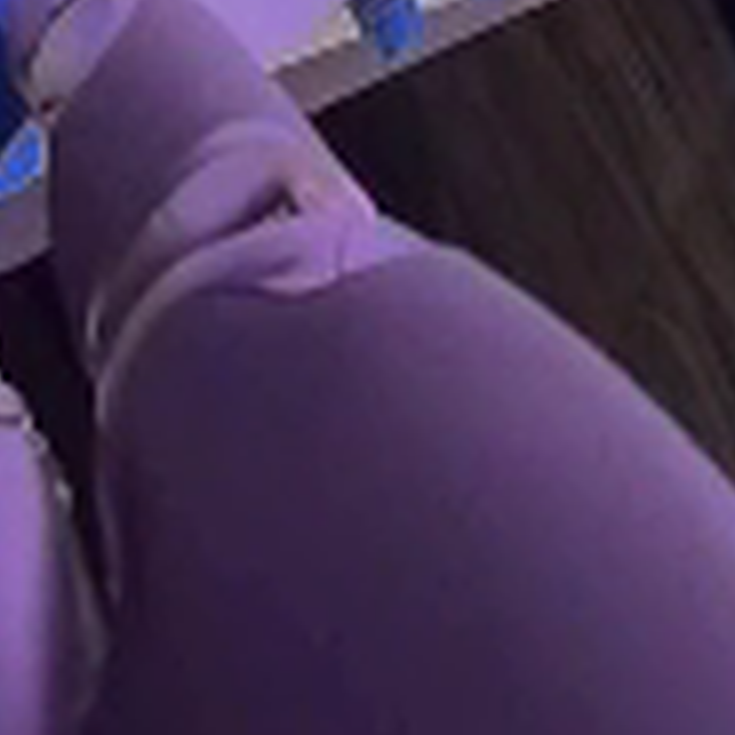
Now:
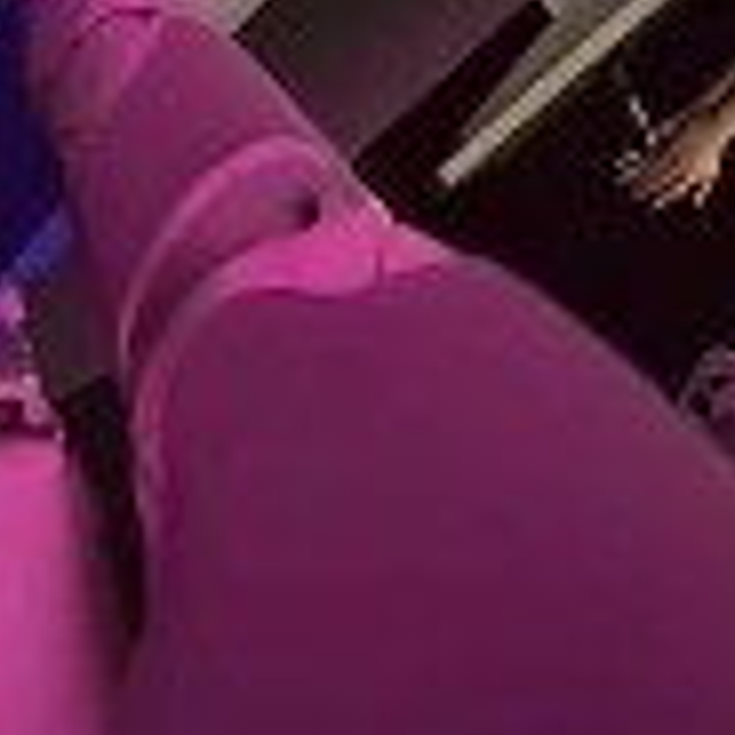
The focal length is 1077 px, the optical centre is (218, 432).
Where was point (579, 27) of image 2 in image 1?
out of view
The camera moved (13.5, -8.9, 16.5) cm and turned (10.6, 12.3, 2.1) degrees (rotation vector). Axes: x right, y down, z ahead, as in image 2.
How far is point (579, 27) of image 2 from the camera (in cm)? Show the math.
Same point in image 1: out of view, so can't triangulate
Estimated depth ≈ 147.4 cm
